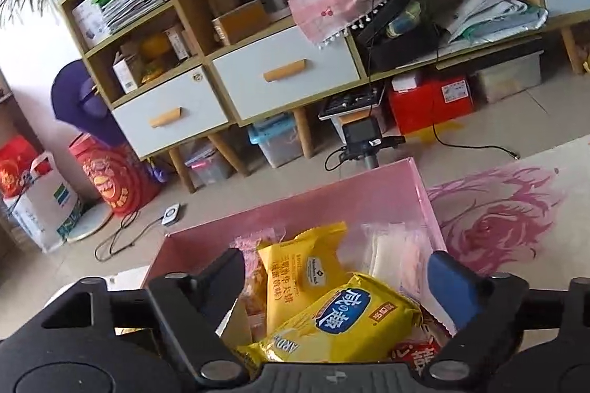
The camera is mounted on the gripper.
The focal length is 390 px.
How much is the width of the box at column 436, row 101? I need it in millimetres.
Around 126 mm.
What's the distance from my viewpoint to the box at column 436, row 101? I need it in millimetres.
Around 1061 mm.
what is distance of the yellow snack packet at column 357, row 321 to the camera
I need it in millimetres.
Around 189 mm.
